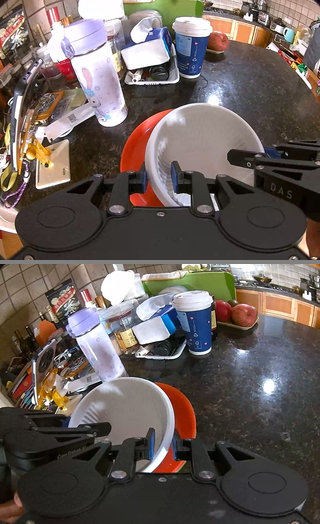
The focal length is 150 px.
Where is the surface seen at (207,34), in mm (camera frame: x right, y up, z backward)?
(99, 209, -271)

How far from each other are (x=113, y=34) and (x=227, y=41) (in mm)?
388

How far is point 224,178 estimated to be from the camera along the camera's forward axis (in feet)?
0.287

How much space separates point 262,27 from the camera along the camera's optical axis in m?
1.706

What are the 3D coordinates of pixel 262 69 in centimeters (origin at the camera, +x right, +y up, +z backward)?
(37.0, 22.0, -42.1)

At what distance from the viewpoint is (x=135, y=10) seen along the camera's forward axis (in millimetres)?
467

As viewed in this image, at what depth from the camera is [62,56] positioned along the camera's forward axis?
0.306m

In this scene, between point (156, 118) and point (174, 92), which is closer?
point (156, 118)

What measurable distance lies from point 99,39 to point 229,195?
8.57 inches

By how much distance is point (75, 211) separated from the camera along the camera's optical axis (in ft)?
0.168

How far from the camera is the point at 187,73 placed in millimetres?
361

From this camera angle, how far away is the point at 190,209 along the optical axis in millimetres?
60

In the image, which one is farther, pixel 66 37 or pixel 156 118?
pixel 156 118

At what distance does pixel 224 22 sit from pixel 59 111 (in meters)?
2.749

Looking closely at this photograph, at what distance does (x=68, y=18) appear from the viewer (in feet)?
0.975

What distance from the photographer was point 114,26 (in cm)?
25.6

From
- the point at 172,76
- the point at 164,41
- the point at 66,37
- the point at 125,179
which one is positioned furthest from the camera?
the point at 172,76

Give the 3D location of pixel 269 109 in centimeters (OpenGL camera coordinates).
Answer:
(27.2, 5.0, -30.5)

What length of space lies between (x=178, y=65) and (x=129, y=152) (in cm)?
26.4

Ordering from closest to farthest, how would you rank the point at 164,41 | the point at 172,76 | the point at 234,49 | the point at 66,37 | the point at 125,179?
the point at 125,179
the point at 66,37
the point at 164,41
the point at 172,76
the point at 234,49

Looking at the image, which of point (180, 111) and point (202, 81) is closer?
point (180, 111)

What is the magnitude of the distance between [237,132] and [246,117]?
17.0 cm

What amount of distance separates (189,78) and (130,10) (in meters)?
0.422
